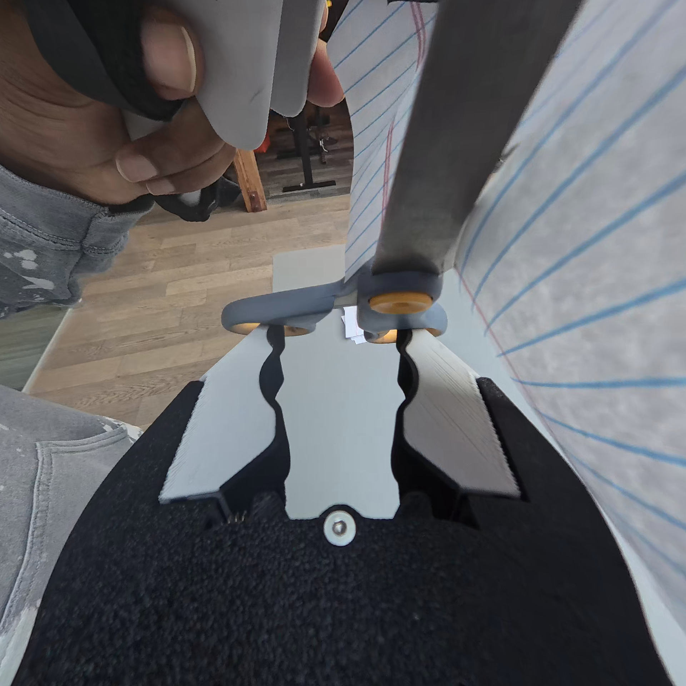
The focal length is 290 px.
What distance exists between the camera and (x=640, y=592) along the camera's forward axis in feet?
1.264

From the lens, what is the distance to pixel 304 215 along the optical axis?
2.684 meters

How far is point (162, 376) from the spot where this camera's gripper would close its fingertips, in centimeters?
175.8

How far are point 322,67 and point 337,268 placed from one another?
79.2 centimetres

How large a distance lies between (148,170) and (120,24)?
0.190 ft

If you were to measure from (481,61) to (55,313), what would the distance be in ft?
8.947

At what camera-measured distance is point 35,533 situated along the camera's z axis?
0.577ft

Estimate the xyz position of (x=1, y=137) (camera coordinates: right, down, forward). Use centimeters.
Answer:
(-13.9, -8.4, 11.7)

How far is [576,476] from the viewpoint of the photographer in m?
0.065

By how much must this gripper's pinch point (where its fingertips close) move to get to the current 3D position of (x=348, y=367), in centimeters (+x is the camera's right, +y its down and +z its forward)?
(1.3, 6.9, 49.9)

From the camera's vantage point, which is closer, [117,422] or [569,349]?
[569,349]

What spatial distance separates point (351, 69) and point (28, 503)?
0.949 ft

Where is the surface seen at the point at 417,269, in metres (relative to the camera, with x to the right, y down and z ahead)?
(0.020, -0.020, 0.077)

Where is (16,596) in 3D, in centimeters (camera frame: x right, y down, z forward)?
(-17.9, 13.9, 15.8)

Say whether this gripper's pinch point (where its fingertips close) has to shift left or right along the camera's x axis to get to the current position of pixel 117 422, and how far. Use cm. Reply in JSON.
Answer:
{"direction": "left", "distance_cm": 22.9}

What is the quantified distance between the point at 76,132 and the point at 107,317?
2.333m

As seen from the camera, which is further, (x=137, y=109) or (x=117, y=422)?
(x=117, y=422)

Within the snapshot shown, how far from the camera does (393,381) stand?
0.621 meters

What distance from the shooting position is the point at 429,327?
118 millimetres

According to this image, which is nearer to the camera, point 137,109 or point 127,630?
point 127,630

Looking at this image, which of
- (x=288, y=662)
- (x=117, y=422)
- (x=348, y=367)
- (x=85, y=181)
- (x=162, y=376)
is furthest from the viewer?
(x=162, y=376)

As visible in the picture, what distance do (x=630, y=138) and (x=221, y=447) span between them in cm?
9.4

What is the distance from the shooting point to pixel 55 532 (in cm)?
18.5

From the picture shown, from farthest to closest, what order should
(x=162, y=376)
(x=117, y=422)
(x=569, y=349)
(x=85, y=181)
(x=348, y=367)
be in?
(x=162, y=376) → (x=348, y=367) → (x=117, y=422) → (x=85, y=181) → (x=569, y=349)

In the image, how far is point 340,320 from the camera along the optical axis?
29.35 inches

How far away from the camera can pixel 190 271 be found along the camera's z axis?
7.233 ft

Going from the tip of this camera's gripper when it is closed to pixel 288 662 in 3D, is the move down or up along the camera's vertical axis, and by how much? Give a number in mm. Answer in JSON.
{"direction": "down", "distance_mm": 57}
